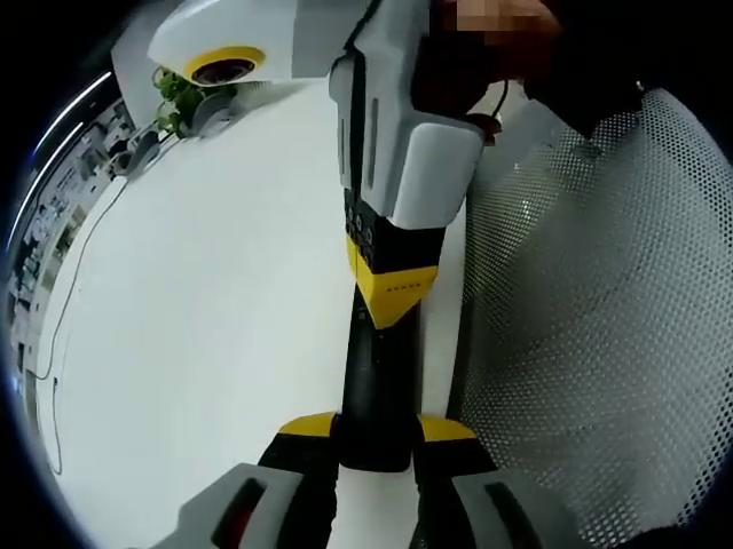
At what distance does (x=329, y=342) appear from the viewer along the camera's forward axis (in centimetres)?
14.2

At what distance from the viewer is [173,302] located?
6.14 inches

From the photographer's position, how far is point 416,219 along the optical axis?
0.202ft

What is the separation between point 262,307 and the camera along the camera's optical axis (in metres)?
0.154

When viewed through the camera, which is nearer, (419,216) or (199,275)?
(419,216)

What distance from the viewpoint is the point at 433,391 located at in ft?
0.420

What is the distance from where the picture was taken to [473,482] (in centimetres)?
5.0

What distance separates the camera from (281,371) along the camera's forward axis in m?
0.134

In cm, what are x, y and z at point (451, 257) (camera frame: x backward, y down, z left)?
(-16.8, -2.5, -5.3)

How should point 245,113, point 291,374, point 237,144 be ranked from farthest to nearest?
point 245,113 → point 237,144 → point 291,374

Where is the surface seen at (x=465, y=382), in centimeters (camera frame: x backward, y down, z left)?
(-13.1, 5.3, -5.2)

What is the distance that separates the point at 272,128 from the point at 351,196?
330 mm

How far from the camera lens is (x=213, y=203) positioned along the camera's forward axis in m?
0.210

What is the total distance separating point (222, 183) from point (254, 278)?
16.7 cm

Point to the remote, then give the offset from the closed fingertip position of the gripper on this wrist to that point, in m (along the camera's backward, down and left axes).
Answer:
(376, 389), offset (0.007, -0.001, -0.001)

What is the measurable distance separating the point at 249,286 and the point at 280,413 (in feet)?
0.306

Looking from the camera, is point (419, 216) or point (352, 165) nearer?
point (419, 216)

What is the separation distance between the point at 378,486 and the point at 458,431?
0.211 ft
